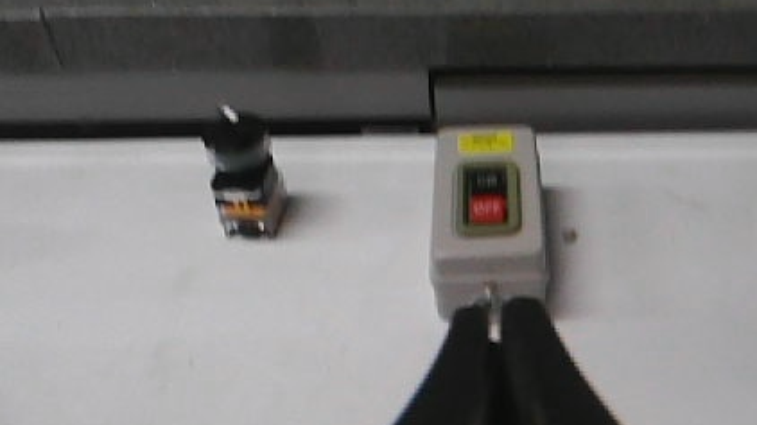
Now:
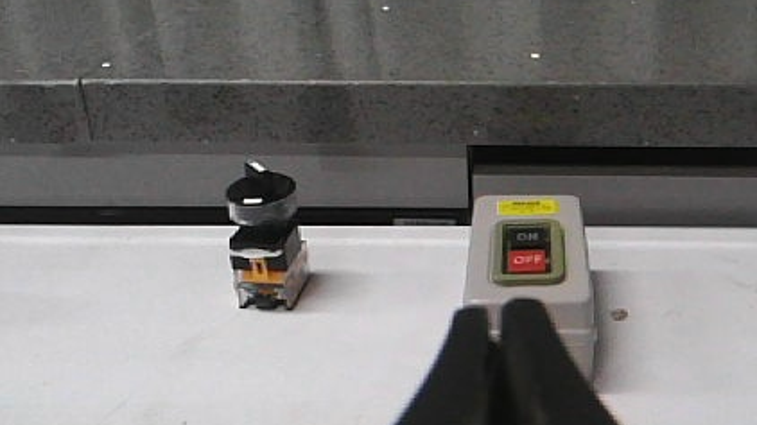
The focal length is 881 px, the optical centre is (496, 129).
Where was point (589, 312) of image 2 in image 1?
[542, 258]
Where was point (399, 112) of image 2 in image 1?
[360, 39]
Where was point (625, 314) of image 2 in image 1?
[574, 236]
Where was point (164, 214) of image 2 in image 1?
[140, 125]
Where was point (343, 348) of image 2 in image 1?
[324, 275]
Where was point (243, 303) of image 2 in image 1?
[229, 233]
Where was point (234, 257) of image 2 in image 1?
[217, 198]
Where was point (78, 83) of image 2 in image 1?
[40, 15]
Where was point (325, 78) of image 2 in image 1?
[285, 4]
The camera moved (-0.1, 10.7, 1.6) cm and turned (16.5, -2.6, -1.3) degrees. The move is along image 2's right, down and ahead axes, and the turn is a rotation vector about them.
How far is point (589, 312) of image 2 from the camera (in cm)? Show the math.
In image 1: (542, 258)
Lens distortion: small
Without the rotation = (542, 258) rotated by (-16.5, 2.6, 1.3) degrees = (582, 539)
Parallax in y = 539 - 312 = 227 px
Pixels from centre = 539 - 129 = 410 px
Depth = (focal length · move down - pixels from centre · move ahead) / parallax = (881 · 10.7 - 410 · 1.6) / 227 = (9426.7 - 656) / 227 = 8770.7 / 227 = 38.6 cm
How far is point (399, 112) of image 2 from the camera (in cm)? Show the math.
In image 1: (360, 39)
Lens distortion: small
Without the rotation = (360, 39) rotated by (-16.5, 2.6, 1.3) degrees = (399, 292)
Parallax in y = 292 - 112 = 180 px
Pixels from centre = 292 - 129 = 163 px
Depth = (focal length · move down - pixels from centre · move ahead) / parallax = (881 · 10.7 - 163 · 1.6) / 180 = (9426.7 - 260.8) / 180 = 9165.9 / 180 = 50.9 cm
